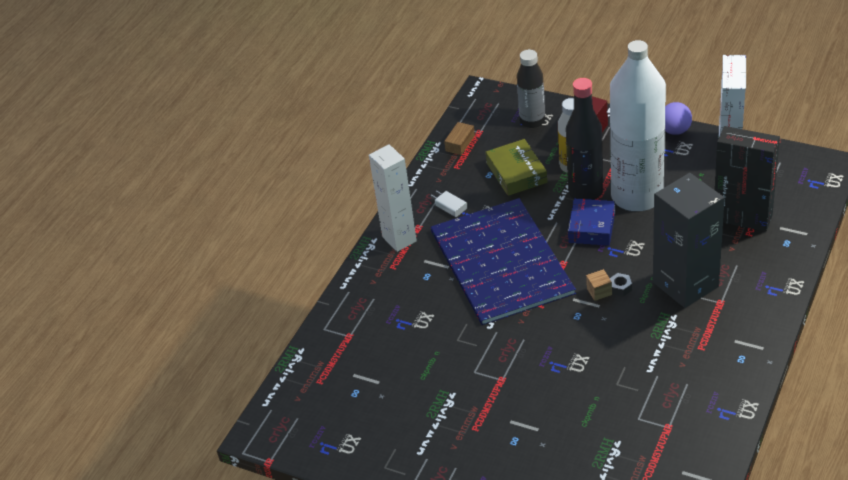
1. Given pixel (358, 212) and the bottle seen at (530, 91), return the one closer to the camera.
bottle seen at (530, 91)
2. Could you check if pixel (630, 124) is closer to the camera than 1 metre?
No
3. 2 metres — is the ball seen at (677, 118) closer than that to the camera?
No
